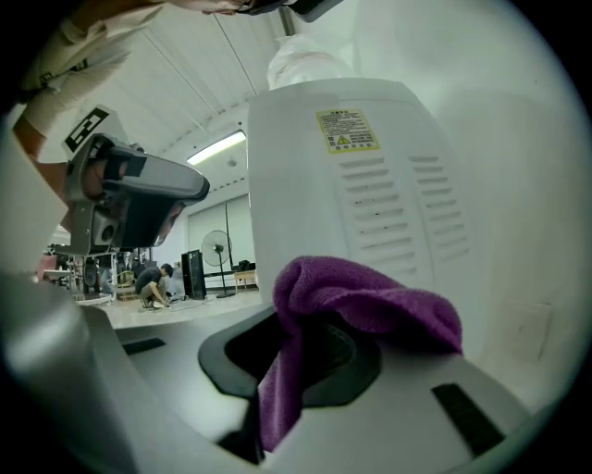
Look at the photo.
From this vantage point, how far off is the spot at pixel (244, 168)? No need to be exact.
10 ft
Checking: how far is the spot at pixel (206, 168) from my camera right now? No need to be exact.
9 ft
Please tell me the depth of the spot at pixel (198, 289) as seen from the camera. No need to be exact.
8 ft
How much distance separates the camera from the spot at pixel (224, 242)? No need to be exact.
9 ft
Tell me if the spot at pixel (425, 250) is nearer to the camera than 0.2 ft.
Nope
How far apart, point to point, are the spot at pixel (313, 196) and the spot at pixel (198, 289)? No need to be exact.
11 ft
how far is the spot at pixel (425, 250) from the spot at pixel (244, 168) in real life
No need to be exact.
12 ft
